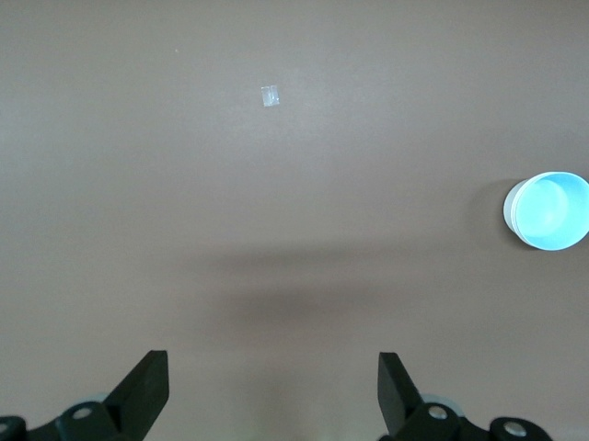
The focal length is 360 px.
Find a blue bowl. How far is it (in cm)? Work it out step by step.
Position in the image: (552, 209)
Edges: (545, 173), (545, 250)
Apparent size = 250 - 173 = 77 px
Actual size: about 11.5 cm
Depth = focal length * actual size / apparent size = 360 * 11.5 / 77 = 53.8 cm
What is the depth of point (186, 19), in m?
0.532
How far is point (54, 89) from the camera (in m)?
0.555
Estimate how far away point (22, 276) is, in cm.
60.4
